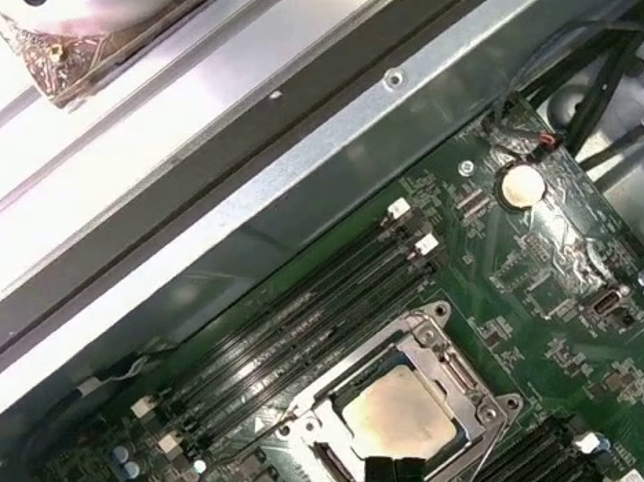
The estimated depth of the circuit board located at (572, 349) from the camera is 249 mm.
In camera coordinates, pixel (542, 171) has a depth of 258 mm.
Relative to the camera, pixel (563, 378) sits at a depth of 248 mm.
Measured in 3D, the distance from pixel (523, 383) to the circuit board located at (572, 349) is 29 mm.
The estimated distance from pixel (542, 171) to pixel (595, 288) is 61 mm.
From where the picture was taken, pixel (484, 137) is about 262 mm away.
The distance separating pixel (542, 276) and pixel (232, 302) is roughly 149 mm.
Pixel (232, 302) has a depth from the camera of 264 mm.
